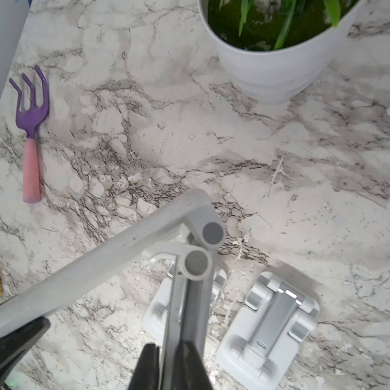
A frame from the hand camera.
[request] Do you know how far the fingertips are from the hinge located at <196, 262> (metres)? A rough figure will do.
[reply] 0.04 metres
